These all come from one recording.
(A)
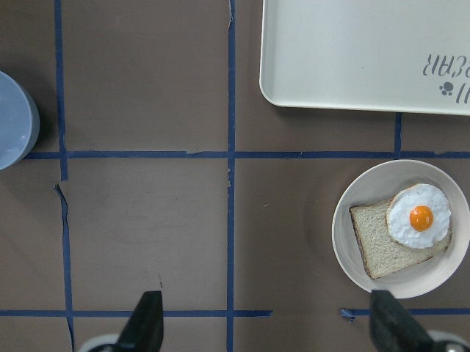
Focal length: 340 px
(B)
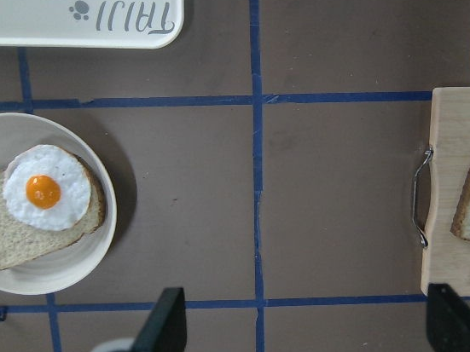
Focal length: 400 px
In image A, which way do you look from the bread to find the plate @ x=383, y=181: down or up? up
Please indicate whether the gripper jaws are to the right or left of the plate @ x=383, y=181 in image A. left
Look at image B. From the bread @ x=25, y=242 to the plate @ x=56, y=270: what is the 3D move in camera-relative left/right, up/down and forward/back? 1.1in right, then 1.3in down, then 0.5in forward
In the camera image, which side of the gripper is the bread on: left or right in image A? right
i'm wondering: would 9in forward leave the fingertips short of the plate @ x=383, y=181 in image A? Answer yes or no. yes
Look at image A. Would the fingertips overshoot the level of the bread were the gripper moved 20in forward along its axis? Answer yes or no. yes
